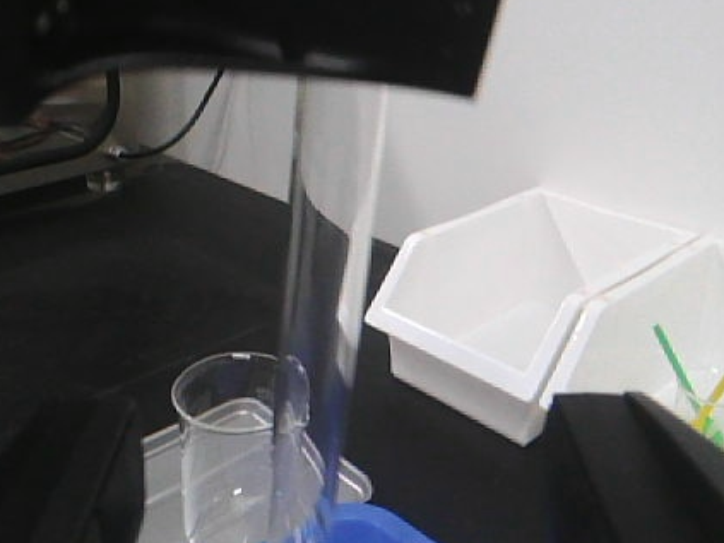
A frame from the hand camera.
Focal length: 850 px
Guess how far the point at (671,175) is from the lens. ~71.8 centimetres.
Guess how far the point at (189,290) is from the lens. ~85.2 centimetres.
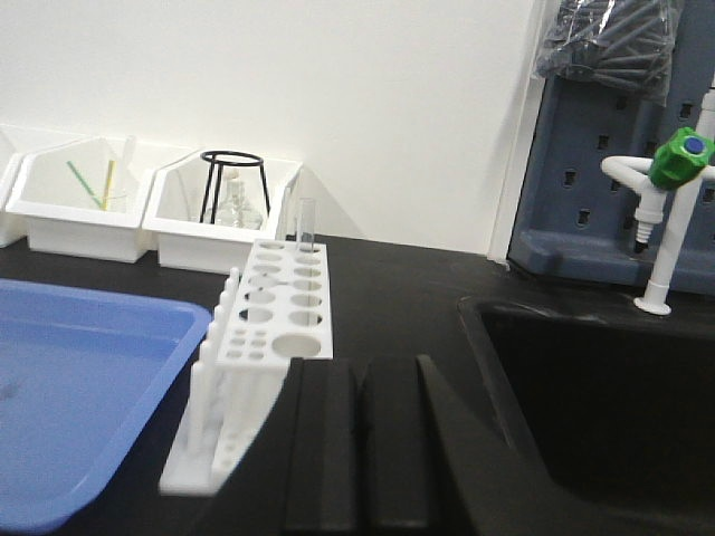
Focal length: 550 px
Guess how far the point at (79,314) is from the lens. ~51.3 centimetres.
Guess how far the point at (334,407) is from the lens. ~9.4 centimetres.
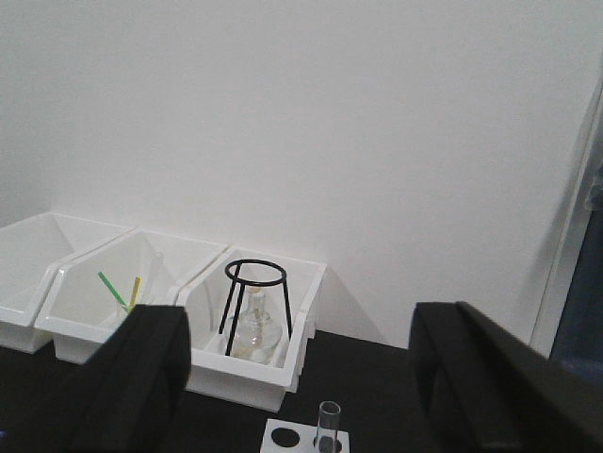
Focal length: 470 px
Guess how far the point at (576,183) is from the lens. ~62.8 centimetres.
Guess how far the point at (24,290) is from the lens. ~72.5 centimetres.
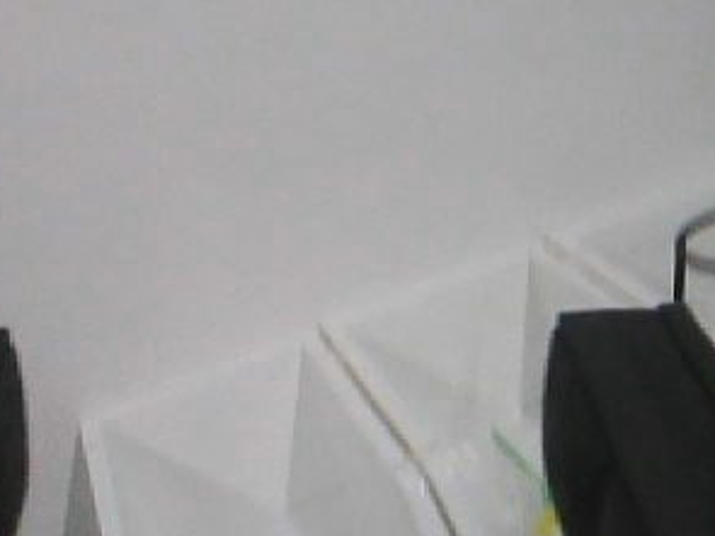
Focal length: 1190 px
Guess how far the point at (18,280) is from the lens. ~69.5 centimetres.
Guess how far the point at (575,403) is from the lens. ~10.8 centimetres.
